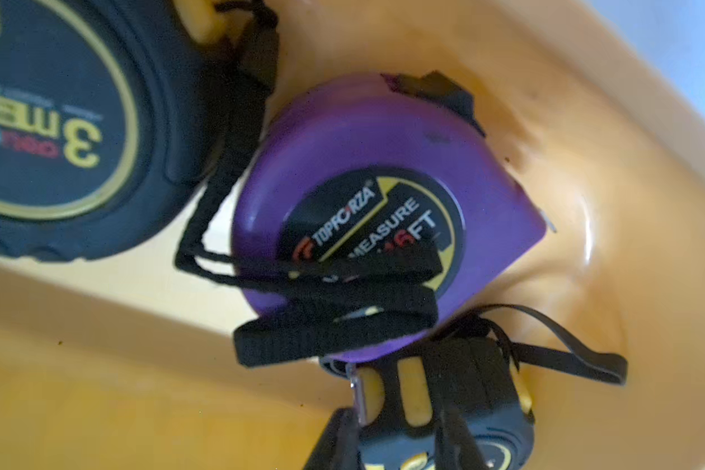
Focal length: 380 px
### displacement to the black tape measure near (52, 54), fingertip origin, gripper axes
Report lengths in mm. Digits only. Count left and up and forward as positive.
[57, 82, 4]

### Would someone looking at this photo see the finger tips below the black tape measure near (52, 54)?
yes

